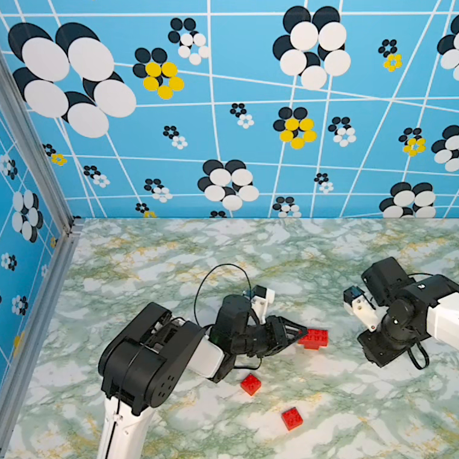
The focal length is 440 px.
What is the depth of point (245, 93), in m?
0.98
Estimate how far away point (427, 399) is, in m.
0.91
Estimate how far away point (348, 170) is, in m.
1.13
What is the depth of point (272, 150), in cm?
110.0
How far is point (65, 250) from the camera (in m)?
1.20
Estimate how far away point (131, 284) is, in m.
1.10
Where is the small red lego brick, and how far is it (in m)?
(293, 420), 0.863 m
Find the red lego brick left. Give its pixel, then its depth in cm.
(251, 384), 91.3 cm
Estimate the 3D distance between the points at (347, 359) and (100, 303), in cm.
58.9
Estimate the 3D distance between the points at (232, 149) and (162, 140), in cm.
17.0
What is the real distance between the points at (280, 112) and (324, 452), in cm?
73.2
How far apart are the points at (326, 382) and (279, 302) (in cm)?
22.2
